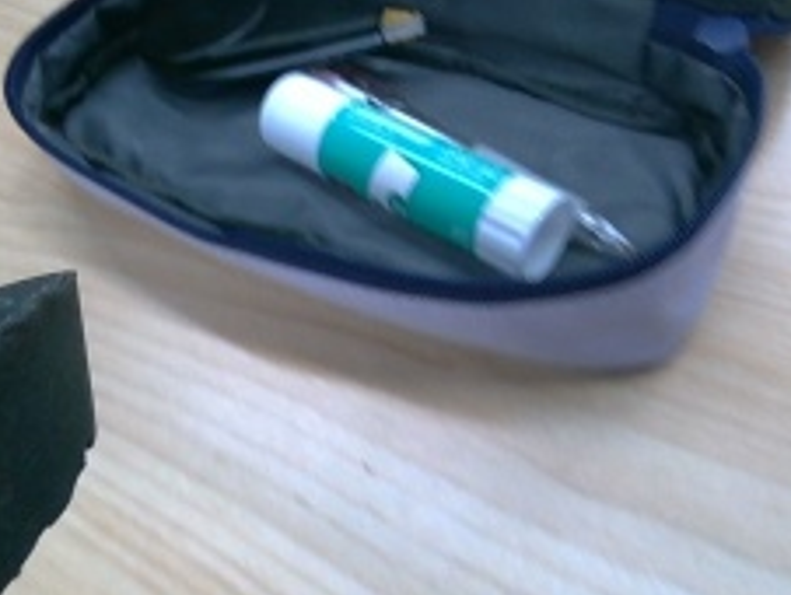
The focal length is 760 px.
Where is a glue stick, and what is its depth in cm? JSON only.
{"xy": [418, 176], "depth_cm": 20.4}
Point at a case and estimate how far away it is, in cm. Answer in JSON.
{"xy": [533, 330], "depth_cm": 17.7}
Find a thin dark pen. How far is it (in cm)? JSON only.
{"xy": [306, 40], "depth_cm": 26.7}
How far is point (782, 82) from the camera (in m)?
0.248
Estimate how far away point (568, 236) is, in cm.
20.4
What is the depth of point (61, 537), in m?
0.185
